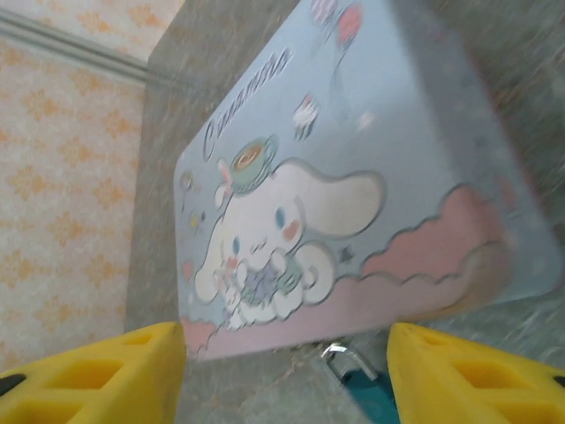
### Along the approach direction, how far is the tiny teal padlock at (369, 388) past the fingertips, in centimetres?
The forward distance from the fingertips along the gripper's axis to the tiny teal padlock at (369, 388) is 4.0 centimetres.

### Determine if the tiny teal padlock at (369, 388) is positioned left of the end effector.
Nope.

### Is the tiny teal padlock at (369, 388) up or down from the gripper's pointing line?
To aim directly at the tiny teal padlock at (369, 388), the end effector must shift, in its own frame, down.

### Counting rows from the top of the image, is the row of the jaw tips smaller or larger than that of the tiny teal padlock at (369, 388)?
The row number is smaller for the jaw tips.

